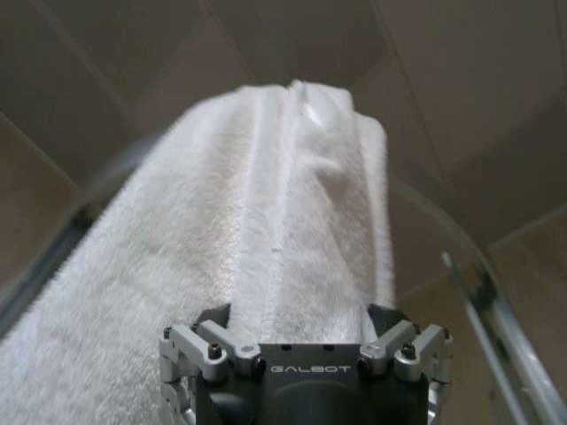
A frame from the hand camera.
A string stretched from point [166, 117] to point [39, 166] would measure thirty-nine centimetres.
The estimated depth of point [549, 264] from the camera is seventy-seven centimetres.
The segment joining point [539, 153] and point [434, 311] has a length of forty-three centimetres.
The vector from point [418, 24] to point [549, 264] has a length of sixty-one centimetres.
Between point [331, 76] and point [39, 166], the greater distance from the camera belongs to point [39, 166].
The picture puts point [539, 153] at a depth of seventy-five centimetres.
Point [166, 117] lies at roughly seventy-five centimetres from the camera.
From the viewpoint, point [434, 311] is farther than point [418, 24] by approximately twenty-nine centimetres.
